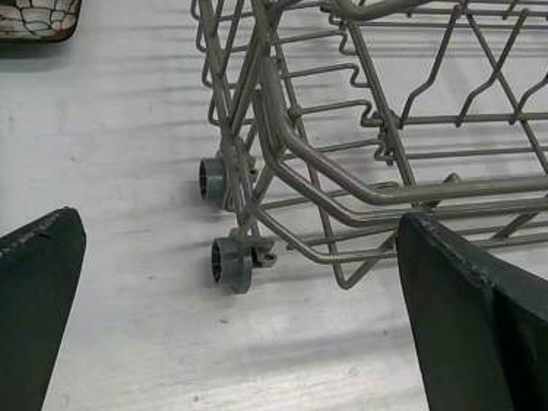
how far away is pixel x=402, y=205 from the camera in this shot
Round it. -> roughly 8 inches
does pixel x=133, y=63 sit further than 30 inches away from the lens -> no
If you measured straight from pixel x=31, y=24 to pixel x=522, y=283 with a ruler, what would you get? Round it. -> roughly 15 inches
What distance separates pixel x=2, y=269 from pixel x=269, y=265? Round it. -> roughly 9 inches
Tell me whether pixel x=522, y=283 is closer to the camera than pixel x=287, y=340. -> yes
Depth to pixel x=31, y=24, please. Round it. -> roughly 15 inches
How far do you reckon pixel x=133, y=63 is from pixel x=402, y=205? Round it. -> roughly 10 inches
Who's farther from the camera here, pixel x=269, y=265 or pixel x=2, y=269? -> pixel x=269, y=265
